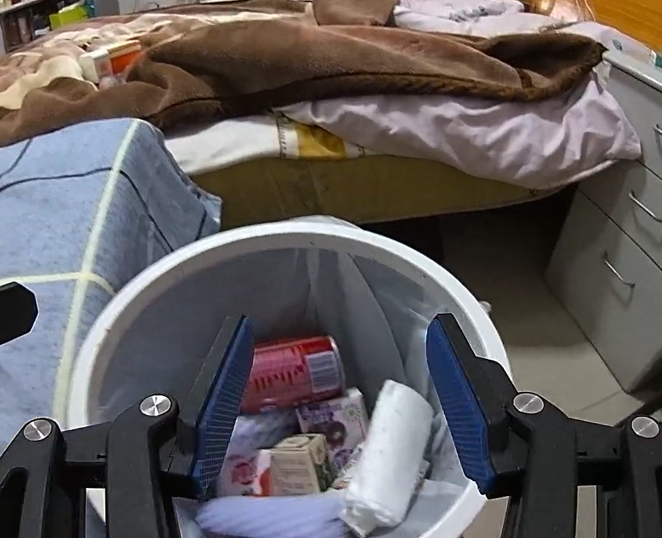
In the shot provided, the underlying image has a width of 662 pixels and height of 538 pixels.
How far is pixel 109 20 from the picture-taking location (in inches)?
54.38

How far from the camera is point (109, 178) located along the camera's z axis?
1.167 ft

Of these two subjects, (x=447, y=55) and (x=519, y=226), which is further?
(x=519, y=226)

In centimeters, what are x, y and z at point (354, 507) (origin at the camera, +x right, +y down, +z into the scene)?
(1.3, 14.4, 22.2)

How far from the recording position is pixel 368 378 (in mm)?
331

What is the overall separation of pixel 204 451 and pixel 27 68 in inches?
50.19

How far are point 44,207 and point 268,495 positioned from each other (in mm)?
312

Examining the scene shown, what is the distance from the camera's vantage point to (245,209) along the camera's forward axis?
670mm

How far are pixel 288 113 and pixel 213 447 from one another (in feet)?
2.160

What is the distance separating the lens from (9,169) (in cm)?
37.8

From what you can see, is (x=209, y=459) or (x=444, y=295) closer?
(x=209, y=459)

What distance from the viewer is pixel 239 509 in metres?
0.231

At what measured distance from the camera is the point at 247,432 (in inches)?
10.67

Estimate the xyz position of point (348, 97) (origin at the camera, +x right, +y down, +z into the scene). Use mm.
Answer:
(28, -271, 623)

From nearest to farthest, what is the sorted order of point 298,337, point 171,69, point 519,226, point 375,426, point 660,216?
point 375,426 < point 298,337 < point 660,216 < point 171,69 < point 519,226

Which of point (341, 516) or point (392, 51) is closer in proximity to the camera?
point (341, 516)

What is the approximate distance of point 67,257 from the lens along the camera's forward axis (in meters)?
0.274

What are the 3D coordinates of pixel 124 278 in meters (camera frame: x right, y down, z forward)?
(-0.162, 0.010, 0.301)

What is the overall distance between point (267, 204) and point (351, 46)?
0.979ft

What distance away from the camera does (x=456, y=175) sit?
2.229ft

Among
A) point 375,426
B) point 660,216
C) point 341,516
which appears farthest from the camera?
point 660,216

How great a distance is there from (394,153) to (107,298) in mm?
504

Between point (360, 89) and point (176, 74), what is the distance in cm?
33.5
